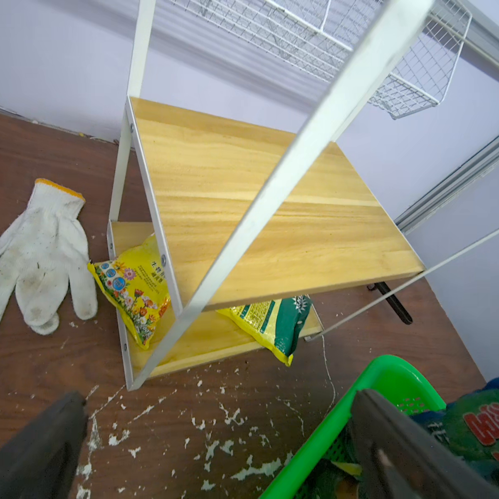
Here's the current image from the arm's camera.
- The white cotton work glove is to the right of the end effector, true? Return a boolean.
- false
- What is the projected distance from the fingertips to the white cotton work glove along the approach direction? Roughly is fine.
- Approximately 24 cm.
